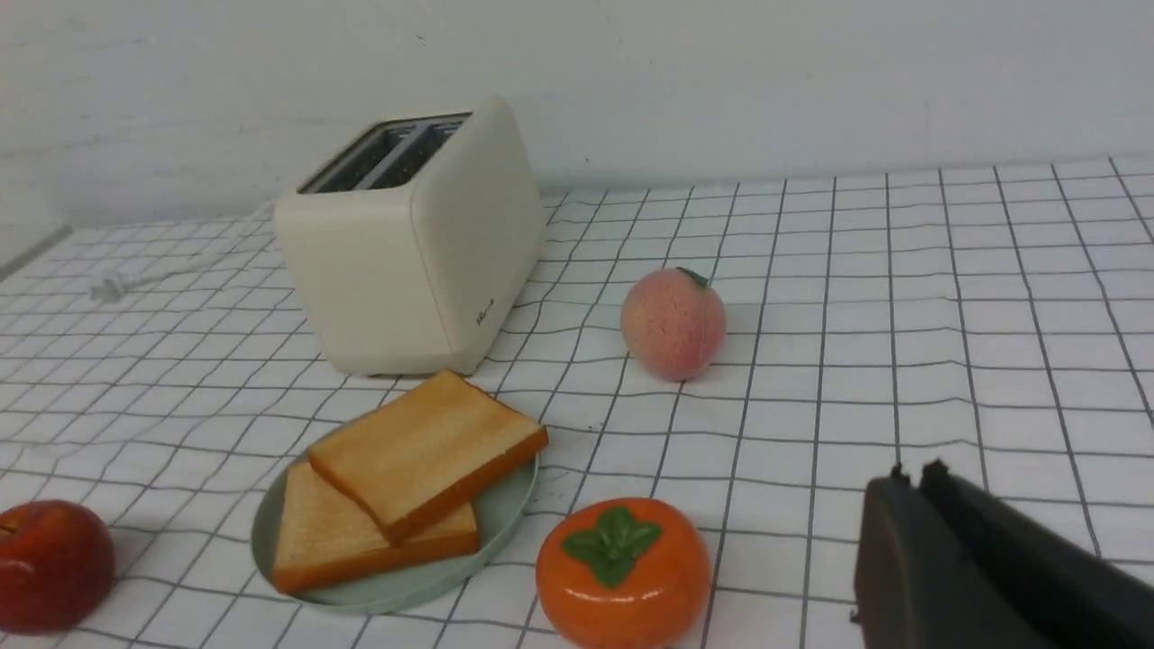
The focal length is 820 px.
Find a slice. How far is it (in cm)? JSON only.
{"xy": [334, 551], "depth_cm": 47.5}
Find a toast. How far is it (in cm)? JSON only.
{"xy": [435, 447], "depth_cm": 52.1}
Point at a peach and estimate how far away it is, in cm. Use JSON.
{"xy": [671, 309], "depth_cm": 54.7}
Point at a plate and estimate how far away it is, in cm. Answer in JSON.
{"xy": [390, 591], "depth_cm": 47.6}
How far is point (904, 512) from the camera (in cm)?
9.6
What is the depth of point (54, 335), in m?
0.875
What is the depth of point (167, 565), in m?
0.537
